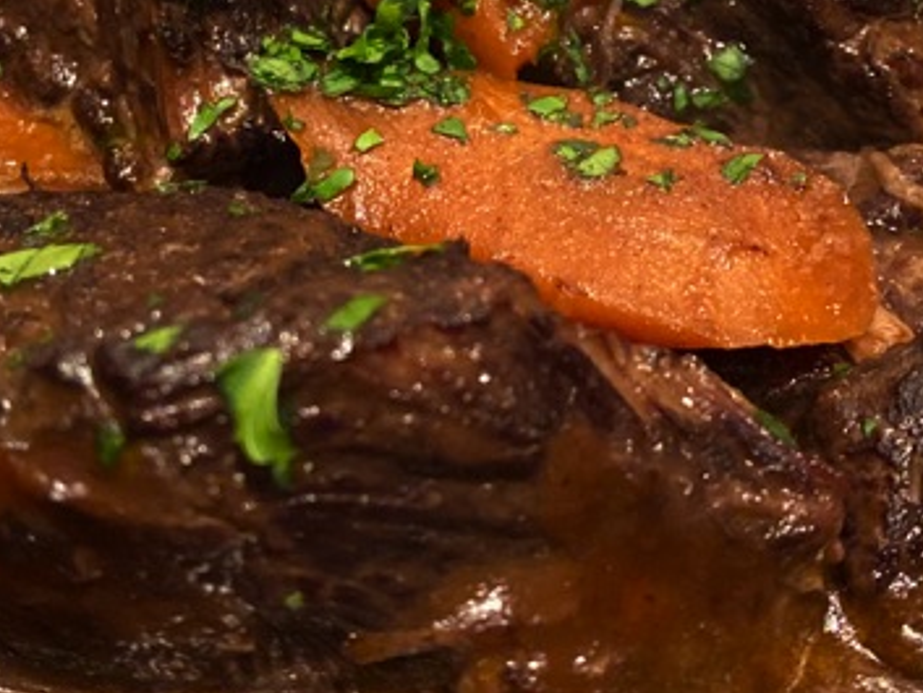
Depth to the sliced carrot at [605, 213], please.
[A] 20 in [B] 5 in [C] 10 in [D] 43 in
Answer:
C
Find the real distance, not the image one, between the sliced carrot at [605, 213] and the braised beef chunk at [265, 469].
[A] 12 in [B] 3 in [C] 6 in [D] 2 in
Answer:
D
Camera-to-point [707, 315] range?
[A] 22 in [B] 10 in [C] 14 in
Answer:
B
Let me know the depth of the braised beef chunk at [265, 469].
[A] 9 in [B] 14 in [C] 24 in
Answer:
A
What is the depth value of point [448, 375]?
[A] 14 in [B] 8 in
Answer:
B
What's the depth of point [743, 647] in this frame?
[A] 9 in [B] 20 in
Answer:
A
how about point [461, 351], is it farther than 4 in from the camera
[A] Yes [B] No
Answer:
A
